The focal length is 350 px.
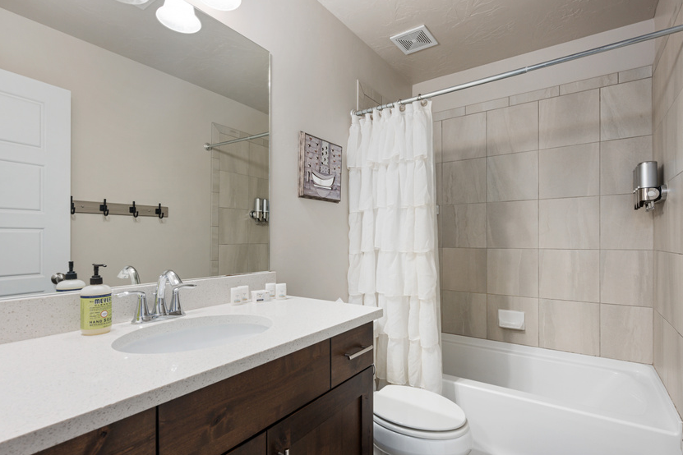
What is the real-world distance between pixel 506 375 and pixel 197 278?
81.3 inches

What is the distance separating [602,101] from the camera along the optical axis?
2191 mm

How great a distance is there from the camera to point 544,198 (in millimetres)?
2324

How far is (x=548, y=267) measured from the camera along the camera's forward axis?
2.29 metres

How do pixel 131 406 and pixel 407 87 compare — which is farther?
pixel 407 87

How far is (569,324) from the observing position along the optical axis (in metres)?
2.20

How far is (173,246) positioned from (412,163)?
121 centimetres

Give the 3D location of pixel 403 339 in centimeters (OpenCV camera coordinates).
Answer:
(33, 61, 186)

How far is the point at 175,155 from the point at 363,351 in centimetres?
95

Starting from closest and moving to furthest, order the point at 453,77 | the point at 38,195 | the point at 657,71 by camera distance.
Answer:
the point at 38,195, the point at 657,71, the point at 453,77

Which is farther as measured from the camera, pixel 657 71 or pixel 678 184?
pixel 657 71

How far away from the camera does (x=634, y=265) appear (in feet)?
6.71

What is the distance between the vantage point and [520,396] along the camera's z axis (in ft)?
5.40

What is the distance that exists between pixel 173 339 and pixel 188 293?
0.22 m

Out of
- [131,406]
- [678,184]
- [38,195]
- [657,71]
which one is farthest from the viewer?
[657,71]

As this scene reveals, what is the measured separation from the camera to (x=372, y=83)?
238cm

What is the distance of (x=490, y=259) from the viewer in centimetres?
250

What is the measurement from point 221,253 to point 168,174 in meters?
0.35

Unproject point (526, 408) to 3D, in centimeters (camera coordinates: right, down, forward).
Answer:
(88, 86, 161)

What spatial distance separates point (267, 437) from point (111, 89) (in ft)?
3.62

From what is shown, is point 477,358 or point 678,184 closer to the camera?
point 678,184

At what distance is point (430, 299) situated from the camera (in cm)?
174

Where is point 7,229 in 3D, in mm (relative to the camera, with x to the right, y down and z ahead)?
(-824, 7, 878)
